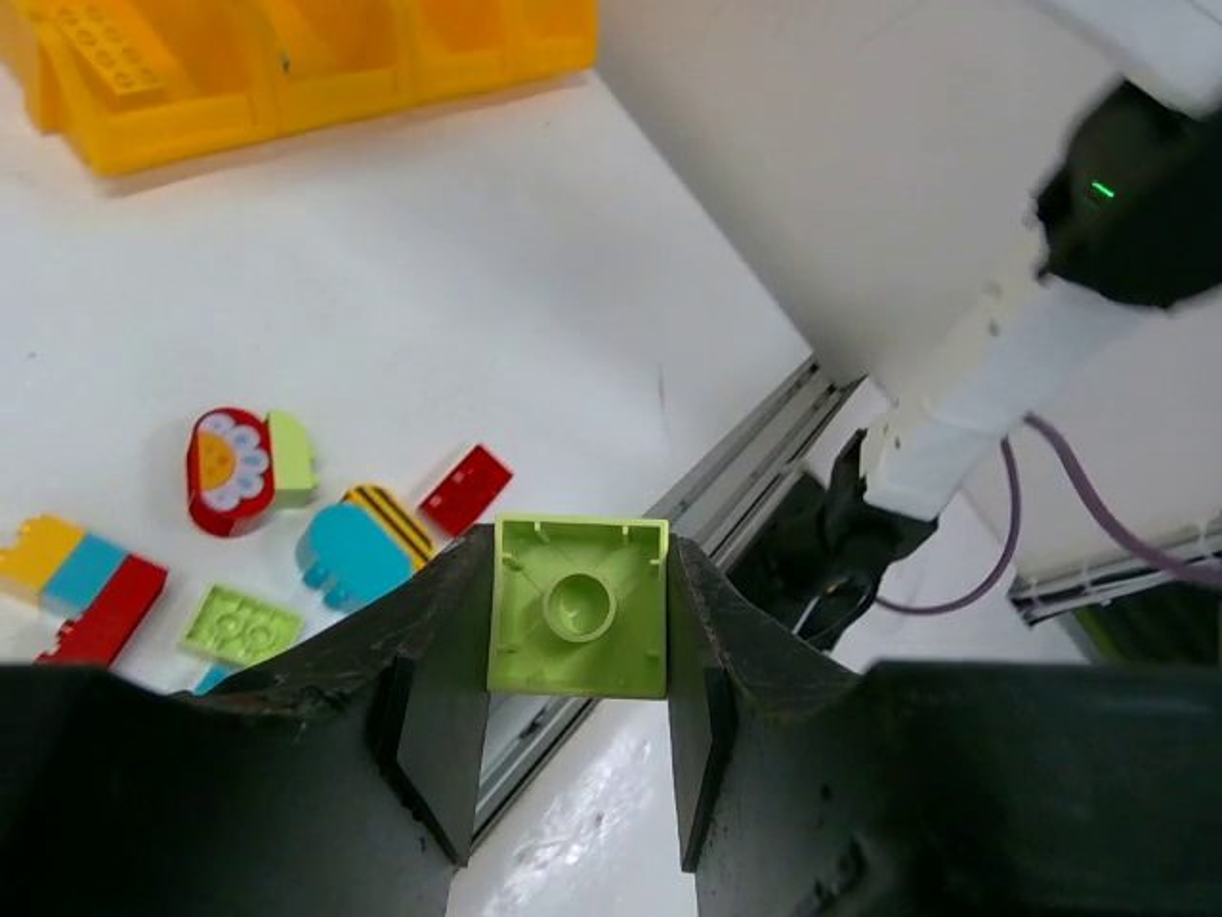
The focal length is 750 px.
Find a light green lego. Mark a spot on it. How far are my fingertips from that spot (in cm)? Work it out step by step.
Where the fingertips would meet: pixel (580, 549), depth ≈ 14.9 cm
Light green lego: pixel (579, 583), depth ≈ 13.6 cm
Forward = object depth − fingertip depth = 13.6 − 14.9 = -1.3 cm
Right of the fingertips ≈ 0.0 cm
Down from the fingertips ≈ 0.5 cm
Distance = √(forward² + right² + down²) = √((-1.3)² + 0.0² + 0.5²) = 1.4 cm
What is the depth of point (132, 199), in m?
0.444
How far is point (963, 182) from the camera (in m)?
0.669
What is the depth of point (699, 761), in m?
0.085
